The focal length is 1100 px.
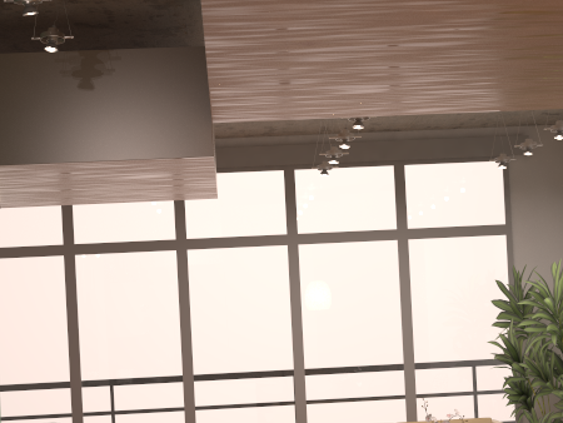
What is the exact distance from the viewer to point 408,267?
401 inches

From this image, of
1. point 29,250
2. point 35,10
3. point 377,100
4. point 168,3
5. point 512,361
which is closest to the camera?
point 35,10

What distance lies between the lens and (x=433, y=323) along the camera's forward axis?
1016 cm

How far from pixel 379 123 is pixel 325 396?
2.52 meters

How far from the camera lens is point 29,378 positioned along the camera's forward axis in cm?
995

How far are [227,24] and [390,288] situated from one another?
259 inches

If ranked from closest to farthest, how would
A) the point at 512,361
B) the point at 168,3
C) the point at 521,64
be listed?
the point at 521,64
the point at 168,3
the point at 512,361

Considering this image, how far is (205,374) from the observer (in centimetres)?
1002

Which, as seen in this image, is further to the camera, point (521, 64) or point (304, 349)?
point (304, 349)

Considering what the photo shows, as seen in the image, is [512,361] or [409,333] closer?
[512,361]

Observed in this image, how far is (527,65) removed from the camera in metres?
4.75

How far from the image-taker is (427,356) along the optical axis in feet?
33.3

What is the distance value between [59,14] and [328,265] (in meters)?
4.84

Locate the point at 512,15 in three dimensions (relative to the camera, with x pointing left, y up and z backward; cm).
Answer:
(-80, 68, -390)

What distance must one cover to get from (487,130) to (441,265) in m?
1.33

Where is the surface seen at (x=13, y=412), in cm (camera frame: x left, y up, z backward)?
(243, -182, -991)

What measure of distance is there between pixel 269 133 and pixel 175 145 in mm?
4333

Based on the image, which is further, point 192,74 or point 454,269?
point 454,269

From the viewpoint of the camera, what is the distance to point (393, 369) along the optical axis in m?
10.1

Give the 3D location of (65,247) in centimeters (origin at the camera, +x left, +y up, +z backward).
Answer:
(196, -33, -1006)

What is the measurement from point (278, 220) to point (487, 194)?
1960 millimetres

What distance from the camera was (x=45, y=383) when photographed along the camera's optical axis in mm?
9949

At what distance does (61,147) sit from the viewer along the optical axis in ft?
18.8
